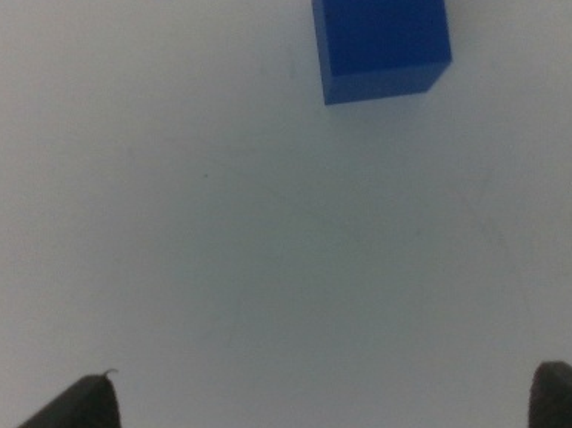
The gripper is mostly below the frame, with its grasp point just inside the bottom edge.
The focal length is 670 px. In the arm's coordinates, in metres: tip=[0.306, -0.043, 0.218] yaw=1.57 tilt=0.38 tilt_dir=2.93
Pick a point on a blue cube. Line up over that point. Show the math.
Blue cube: pixel (383, 39)
Spot straight below the gripper: (279, 314)
Gap right in the image ~ 0.042 m
Gap up in the image ~ 0.114 m
Image right, in the arm's axes = (cos(yaw), sin(yaw)) = (cos(1.57), sin(1.57)) = (0.001, 1.000)
Image up, in the arm's axes = (-sin(yaw), cos(yaw)) = (-1.000, 0.001)
Move = gap right * image right + gap up * image up = 0.042 * (0.001, 1.000) + 0.114 * (-1.000, 0.001) = (-0.114, 0.042) m
Goal = tip + move = (0.306, -0.043) + (-0.114, 0.042) = (0.192, -0.001) m
Length of the move = sqrt((-0.114)**2 + 0.042**2) = 0.121 m
Lined up already (within 0.02 m)? 0.121 >= 0.02, so no
